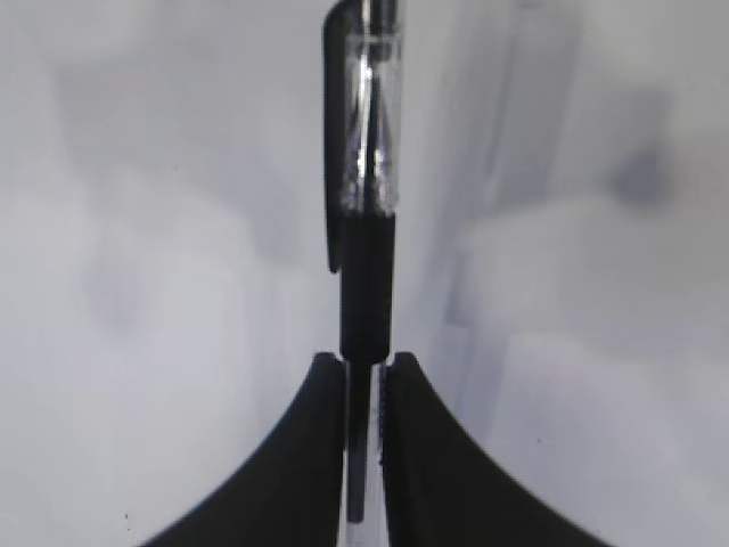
Depth comparison between the surface at 447,465 and the surface at 96,190: which is farther? Use a full sentence.
Comparing the surface at 96,190 and the surface at 447,465, the more distant object is the surface at 96,190.
The surface at 537,367: more than 8 centimetres from the lens or not? (yes/no)
yes
From this vantage point, how far off is the surface at 322,197, in cm? Use a full sentence.
The estimated depth of the surface at 322,197 from the camera is 15.1 centimetres.
What depth would a depth sensor at the camera report for the surface at 119,54, in cm? Use a full sentence.
The depth of the surface at 119,54 is 14.6 centimetres.
